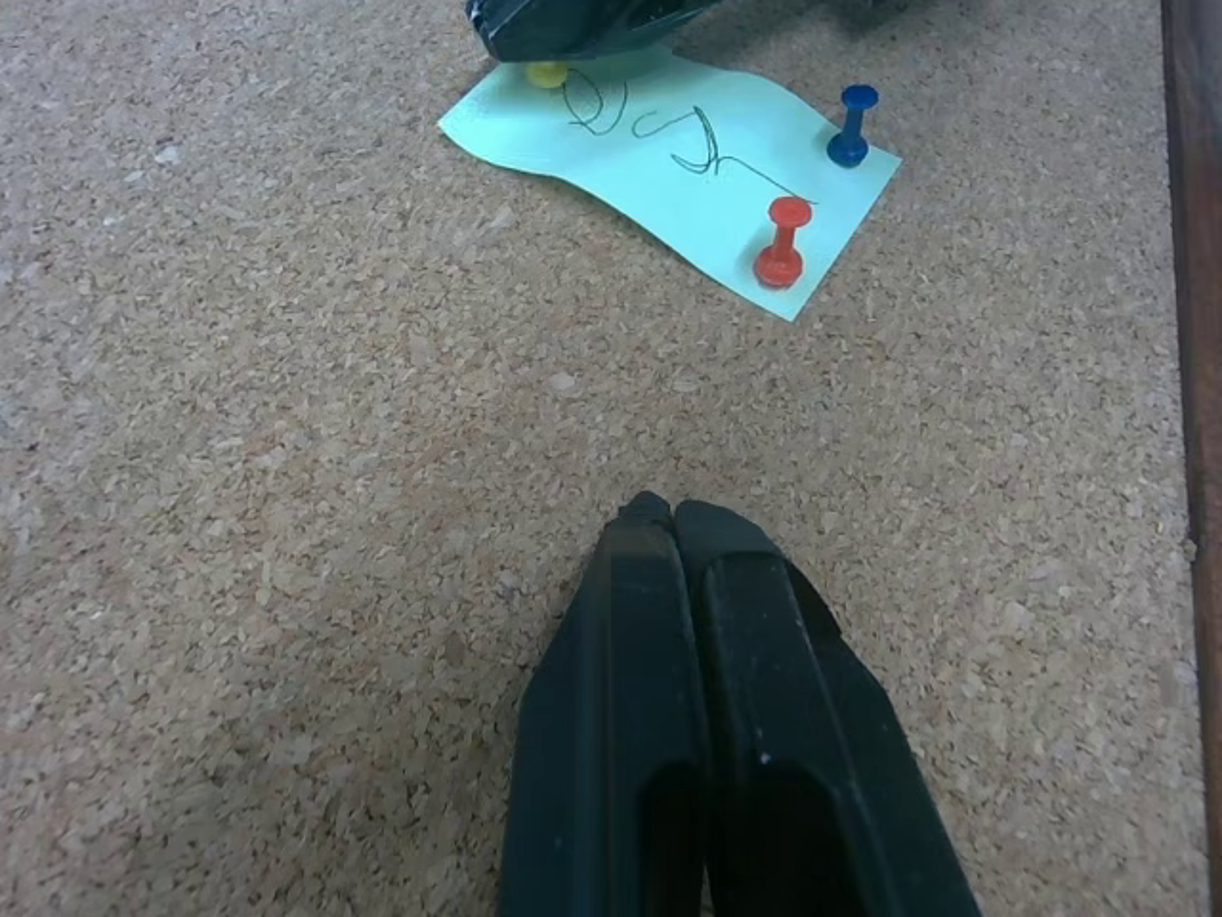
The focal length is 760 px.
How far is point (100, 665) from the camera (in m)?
0.092
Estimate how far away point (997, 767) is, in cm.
9.4
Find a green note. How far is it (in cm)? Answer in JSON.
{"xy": [673, 157], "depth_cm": 14.3}
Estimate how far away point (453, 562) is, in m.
0.102
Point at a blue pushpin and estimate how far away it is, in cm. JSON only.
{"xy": [854, 119], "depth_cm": 13.9}
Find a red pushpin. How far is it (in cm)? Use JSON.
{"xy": [781, 241], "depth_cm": 12.4}
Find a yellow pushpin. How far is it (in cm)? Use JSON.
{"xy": [548, 73], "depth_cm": 14.8}
